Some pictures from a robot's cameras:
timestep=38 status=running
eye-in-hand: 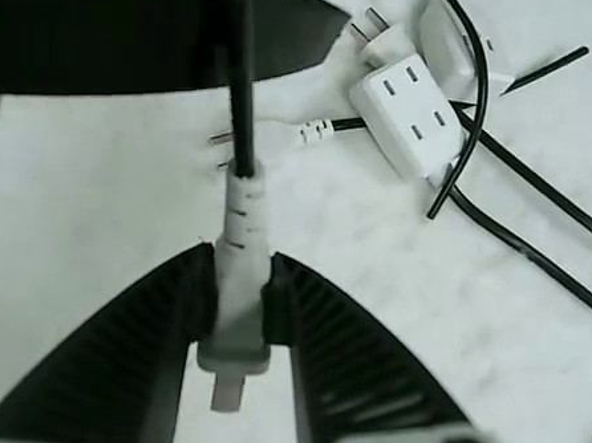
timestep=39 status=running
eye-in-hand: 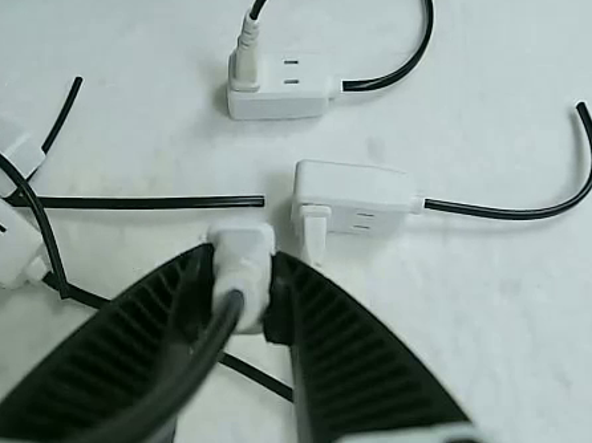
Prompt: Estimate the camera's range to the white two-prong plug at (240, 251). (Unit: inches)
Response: 5.3 inches

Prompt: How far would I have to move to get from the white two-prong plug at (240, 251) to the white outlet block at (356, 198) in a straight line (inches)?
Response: 5.1 inches

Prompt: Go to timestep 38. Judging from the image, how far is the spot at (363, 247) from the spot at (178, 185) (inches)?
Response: 3.2 inches

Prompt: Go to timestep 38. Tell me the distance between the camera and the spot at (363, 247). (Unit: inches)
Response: 9.8 inches

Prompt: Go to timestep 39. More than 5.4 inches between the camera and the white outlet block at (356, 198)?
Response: Yes

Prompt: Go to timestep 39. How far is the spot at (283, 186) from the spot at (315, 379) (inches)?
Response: 7.6 inches

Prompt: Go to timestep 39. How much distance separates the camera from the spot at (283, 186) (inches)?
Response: 11.3 inches

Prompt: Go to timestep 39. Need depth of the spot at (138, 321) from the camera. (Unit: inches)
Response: 4.4 inches

